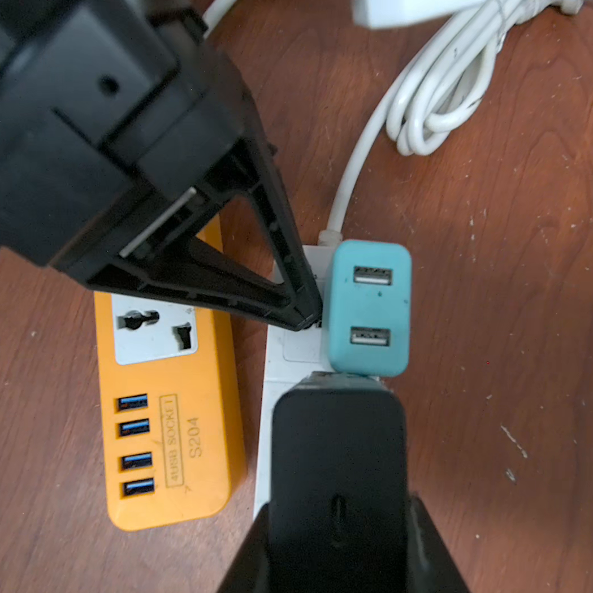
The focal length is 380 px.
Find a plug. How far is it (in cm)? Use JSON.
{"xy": [369, 309], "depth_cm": 11.4}
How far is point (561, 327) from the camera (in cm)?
20.0
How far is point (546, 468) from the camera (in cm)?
19.1
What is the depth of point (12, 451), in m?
0.177
